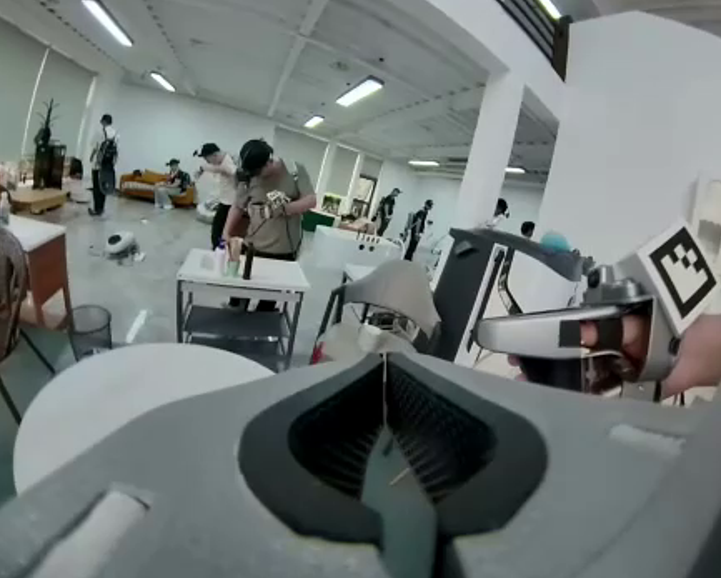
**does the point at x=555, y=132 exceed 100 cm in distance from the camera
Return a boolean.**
True

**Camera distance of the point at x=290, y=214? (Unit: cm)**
Close to 161.7 cm.

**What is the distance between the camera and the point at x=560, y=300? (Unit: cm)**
Approximately 98.1 cm.

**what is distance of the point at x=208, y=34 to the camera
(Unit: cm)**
The point at x=208, y=34 sits about 192.2 cm away.

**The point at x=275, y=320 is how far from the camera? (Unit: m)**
The point at x=275, y=320 sits about 1.727 m away.

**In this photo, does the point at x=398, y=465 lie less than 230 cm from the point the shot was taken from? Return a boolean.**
True

